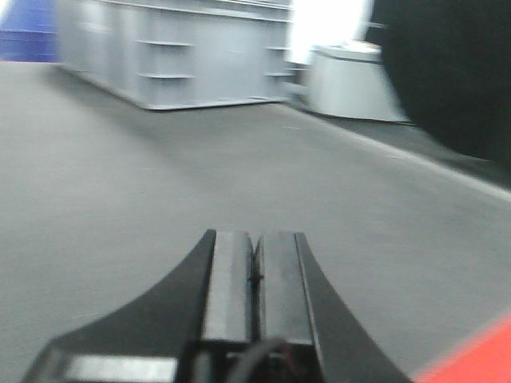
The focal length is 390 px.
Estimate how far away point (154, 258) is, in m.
0.353
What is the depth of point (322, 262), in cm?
38.0
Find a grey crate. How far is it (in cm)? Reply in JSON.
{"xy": [162, 53], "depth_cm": 75.4}
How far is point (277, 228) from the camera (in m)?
0.429
